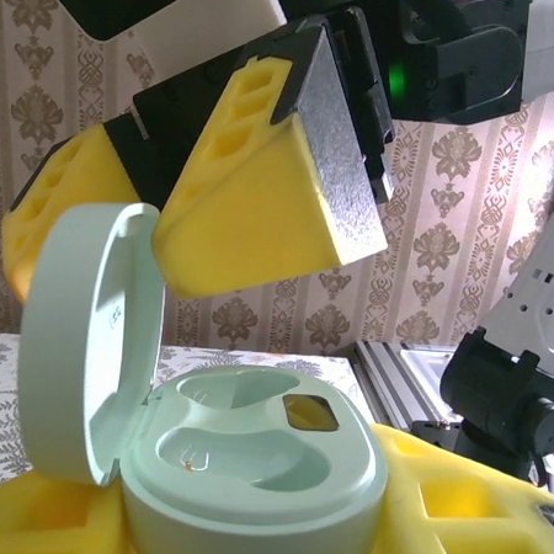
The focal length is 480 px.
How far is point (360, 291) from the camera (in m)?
0.71
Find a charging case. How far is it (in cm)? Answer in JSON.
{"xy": [251, 468], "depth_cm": 6.7}
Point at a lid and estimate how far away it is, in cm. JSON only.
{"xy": [92, 312], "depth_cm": 6.1}
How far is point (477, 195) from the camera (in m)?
0.67
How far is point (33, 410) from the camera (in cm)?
6.0
